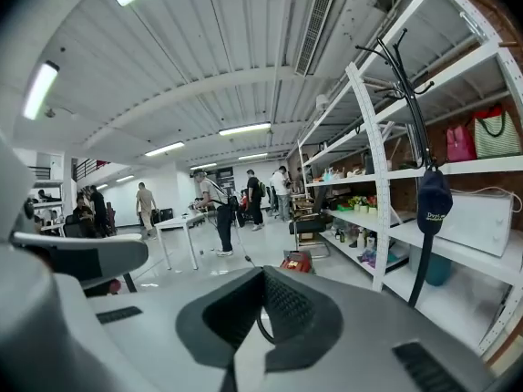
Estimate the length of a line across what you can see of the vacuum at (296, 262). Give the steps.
Real size ≈ 23.8 cm
Edges: (282, 262), (312, 262)
Size in the image = 312 - 282 = 30 px
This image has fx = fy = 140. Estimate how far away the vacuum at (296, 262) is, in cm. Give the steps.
Depth = focal length * real size / size in the image = 140 * 23.8 / 30 = 111.1 cm
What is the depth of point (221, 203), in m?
2.208
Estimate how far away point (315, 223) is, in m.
1.864
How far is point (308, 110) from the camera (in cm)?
317.5
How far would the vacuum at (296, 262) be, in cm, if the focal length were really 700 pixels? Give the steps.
Depth = focal length * real size / size in the image = 700 * 23.8 / 30 = 555.3 cm
